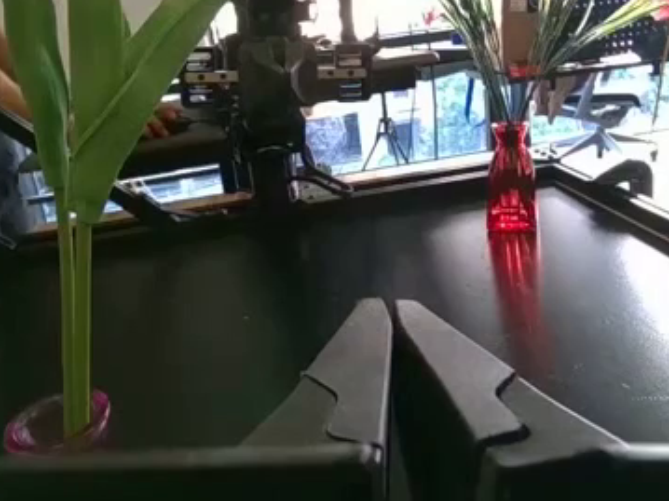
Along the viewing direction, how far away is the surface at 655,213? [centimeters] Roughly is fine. 60 cm
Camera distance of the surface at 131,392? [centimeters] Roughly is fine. 45 cm
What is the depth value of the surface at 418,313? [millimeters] 98 mm
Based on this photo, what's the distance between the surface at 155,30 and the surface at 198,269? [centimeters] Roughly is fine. 48 cm
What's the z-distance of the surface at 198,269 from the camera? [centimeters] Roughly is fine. 65 cm
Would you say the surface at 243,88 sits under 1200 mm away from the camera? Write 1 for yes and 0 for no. 1
